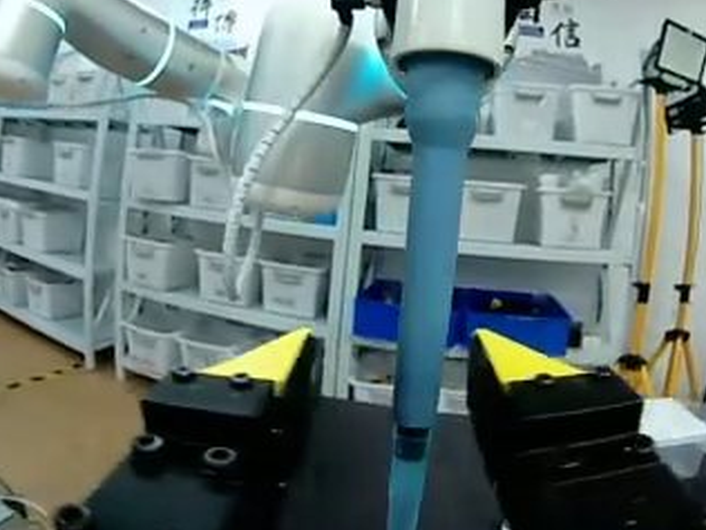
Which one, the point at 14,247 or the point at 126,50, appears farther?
the point at 14,247

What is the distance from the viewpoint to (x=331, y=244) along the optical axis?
238.4cm

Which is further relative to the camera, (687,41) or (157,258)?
(157,258)

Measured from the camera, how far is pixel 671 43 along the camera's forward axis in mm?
1272

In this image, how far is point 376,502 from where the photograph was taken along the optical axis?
45.4 cm

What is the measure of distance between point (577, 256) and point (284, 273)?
1.205 metres

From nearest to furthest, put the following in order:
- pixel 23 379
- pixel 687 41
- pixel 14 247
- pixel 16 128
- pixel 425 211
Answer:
pixel 425 211, pixel 687 41, pixel 23 379, pixel 14 247, pixel 16 128

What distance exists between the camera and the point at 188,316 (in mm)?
2454

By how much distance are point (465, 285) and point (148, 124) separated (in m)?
1.778

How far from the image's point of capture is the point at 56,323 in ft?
8.193

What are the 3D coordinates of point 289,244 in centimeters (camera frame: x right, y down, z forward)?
(-33.3, -10.1, 246.1)

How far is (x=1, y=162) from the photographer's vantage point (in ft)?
8.265

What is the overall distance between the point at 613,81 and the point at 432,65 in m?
2.487

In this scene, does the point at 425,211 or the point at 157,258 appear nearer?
the point at 425,211

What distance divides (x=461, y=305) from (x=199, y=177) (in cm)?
130.6

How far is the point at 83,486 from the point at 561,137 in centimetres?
226.4

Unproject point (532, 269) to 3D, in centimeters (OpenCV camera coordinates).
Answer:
(89.1, 4.4, 224.5)

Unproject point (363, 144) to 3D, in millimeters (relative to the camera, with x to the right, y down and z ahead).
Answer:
(38, -480, 1838)

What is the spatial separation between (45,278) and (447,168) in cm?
314.7

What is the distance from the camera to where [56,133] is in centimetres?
278.0

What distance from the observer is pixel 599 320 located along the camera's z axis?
2.105 metres

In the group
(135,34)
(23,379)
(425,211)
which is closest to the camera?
(425,211)

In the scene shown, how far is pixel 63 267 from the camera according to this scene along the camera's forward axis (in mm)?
2333
